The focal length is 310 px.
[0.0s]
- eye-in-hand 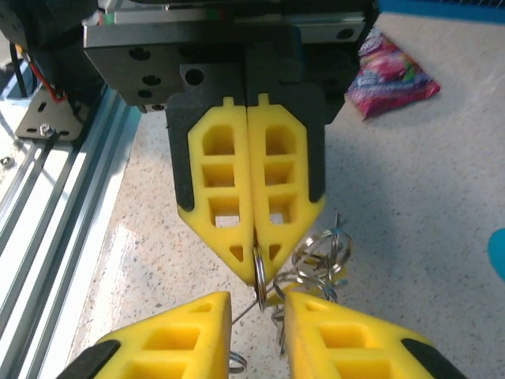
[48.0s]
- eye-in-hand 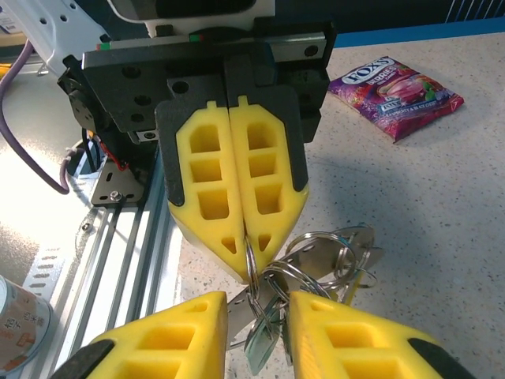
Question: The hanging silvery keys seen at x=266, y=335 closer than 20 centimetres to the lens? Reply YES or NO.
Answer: YES.

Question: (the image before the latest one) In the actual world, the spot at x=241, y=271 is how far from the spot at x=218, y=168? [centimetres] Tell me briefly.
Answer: Around 4 centimetres.

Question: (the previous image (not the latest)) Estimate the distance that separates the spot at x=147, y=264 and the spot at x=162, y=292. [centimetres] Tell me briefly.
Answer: Somewhere around 3 centimetres.

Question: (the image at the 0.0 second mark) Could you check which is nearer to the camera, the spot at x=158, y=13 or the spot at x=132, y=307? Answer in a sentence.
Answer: The spot at x=158, y=13 is closest.

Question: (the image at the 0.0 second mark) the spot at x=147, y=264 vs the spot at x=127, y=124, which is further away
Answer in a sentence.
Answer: The more distant is the spot at x=127, y=124.

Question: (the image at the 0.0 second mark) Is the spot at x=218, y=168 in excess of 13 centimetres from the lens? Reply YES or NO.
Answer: NO.

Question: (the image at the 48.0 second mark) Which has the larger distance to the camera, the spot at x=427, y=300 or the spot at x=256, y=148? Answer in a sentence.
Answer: The spot at x=427, y=300 is deeper.

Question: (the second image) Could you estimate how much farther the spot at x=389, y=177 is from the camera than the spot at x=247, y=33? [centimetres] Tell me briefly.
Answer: Roughly 26 centimetres farther from the camera.

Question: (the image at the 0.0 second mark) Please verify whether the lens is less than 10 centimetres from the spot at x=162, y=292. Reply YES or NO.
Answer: NO.

